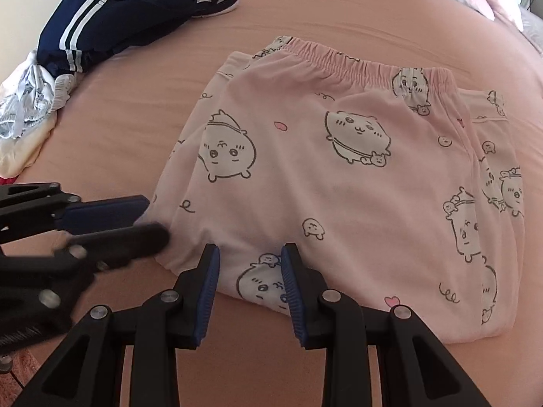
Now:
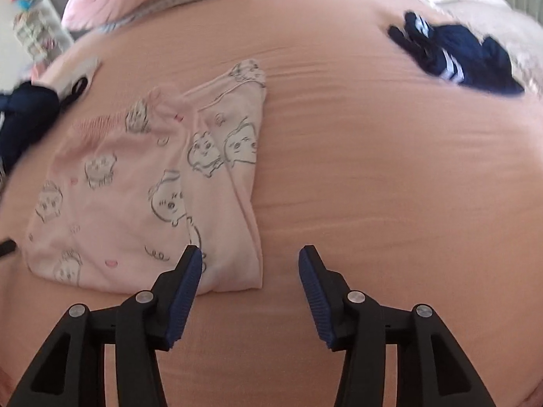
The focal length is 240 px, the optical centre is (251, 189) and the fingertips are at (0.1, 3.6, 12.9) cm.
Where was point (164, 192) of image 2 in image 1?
[465, 216]
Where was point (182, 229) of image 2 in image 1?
[477, 269]
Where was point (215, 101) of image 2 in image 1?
[477, 120]
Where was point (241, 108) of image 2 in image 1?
[513, 151]
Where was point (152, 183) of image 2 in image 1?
[447, 197]
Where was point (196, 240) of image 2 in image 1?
[492, 288]
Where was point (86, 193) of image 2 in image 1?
[328, 164]
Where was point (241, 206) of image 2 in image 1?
[518, 264]
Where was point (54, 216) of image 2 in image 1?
[239, 179]
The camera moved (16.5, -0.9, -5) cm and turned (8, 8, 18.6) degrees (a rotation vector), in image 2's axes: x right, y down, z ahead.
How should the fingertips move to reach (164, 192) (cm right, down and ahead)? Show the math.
In image 1: (465, 216)
Lens distortion: too large to triangulate
Depth by eye ≈ 15.9 cm
Right of the camera ≈ -6.0 cm
Down from the camera ≈ 0.1 cm
From the fingertips = (right, down, depth) - fingertips = (-6.0, 0.1, 15.9) - (0.1, 3.6, 12.9) = (-6.1, -3.5, 3.0) cm
Between the fingers? no
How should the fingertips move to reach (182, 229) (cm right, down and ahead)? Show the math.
In image 1: (477, 269)
Lens distortion: too large to triangulate
Depth by eye ≈ 14.3 cm
Right of the camera ≈ -4.3 cm
Down from the camera ≈ 2.4 cm
From the fingertips = (right, down, depth) - fingertips = (-4.3, 2.4, 14.3) - (0.1, 3.6, 12.9) = (-4.4, -1.2, 1.4) cm
Between the fingers? no
